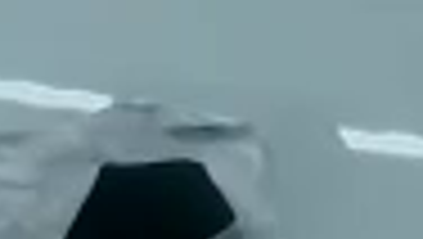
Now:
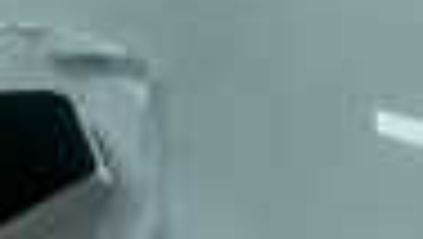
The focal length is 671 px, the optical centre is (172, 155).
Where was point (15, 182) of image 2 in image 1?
[168, 237]
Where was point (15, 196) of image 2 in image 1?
out of view
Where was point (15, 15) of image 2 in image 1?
[125, 93]
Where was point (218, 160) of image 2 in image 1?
[327, 201]
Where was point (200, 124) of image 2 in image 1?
[306, 174]
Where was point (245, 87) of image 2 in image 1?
[338, 142]
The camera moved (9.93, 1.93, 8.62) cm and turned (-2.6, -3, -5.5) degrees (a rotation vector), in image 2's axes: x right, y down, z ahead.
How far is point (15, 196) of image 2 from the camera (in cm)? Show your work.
Match in image 1: out of view, so can't triangulate
Estimated depth ≈ 34.1 cm
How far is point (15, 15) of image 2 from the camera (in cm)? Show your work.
Match in image 1: (125, 93)
Lens distortion: small
With the camera's turn undone = (125, 93) rotated by (2.6, 3, 5.5) degrees = (168, 60)
Disparity in x = 168 - 15 = 153 px
Pixels from centre = 168 - 172 = -4 px
Depth = (focal length · move right - pixels from centre · move ahead) / disparity = (671 · 9.93 - (-4) · 8.62) / 153 = (6663.03 - (-34.48)) / 153 = 6697.51 / 153 = 43.8 cm
